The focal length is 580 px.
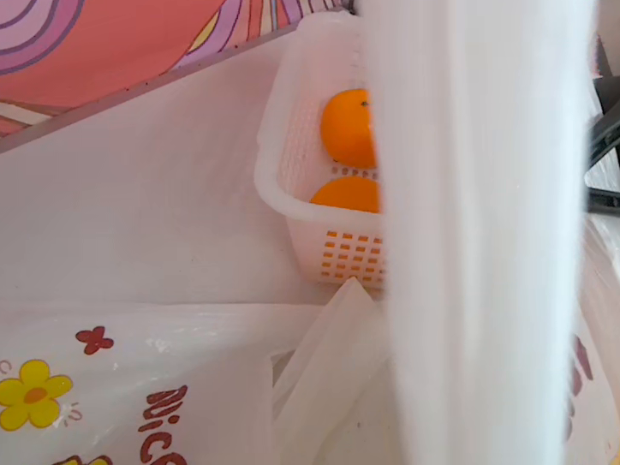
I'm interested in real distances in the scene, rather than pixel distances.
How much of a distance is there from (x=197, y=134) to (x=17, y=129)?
0.469ft

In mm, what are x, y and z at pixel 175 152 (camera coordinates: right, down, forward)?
(-109, -71, 572)

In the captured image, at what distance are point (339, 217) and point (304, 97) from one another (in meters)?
0.157

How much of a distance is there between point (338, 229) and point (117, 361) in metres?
0.148

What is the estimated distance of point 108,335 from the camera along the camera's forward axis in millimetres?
420

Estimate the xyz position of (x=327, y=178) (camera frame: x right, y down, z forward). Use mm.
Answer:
(20, -48, 553)

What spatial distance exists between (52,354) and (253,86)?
332mm

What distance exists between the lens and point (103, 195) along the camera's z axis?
0.529 m

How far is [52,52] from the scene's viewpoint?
583mm

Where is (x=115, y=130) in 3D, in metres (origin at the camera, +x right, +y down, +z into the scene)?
(-0.160, -0.089, 0.583)

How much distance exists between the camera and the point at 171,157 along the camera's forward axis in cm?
56.6

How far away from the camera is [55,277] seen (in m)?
0.473

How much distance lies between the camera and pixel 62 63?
1.949ft

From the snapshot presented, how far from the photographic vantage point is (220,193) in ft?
1.769

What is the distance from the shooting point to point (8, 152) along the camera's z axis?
0.552 meters

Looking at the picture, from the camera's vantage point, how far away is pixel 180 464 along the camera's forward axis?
37.7cm
